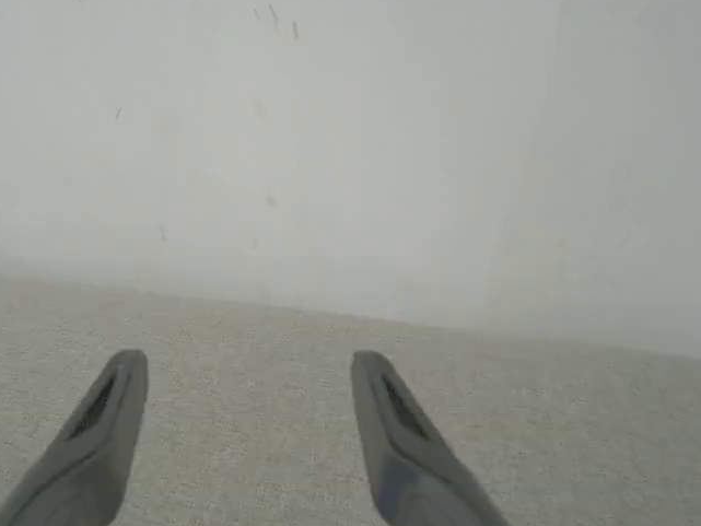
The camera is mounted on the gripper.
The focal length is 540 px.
Looking at point column 401, row 21 and point column 337, row 476, the one further back is point column 401, row 21.
When point column 294, row 150 and point column 116, row 278 are compared by distance to the camera, the closer is point column 294, row 150.
Measured point to point, point column 337, row 476 and point column 68, row 121 are 45.6cm apart.
distance from point column 116, row 278 to point column 236, row 172 is roughly 21.6cm
Point column 236, row 172 is at a depth of 52.5cm.
The range from the camera to point column 68, row 121 is 52.9cm.
Point column 556, row 275 and point column 294, row 150 sit about 26.0cm from each other.
Point column 556, row 275 sits 52.2cm from the camera.
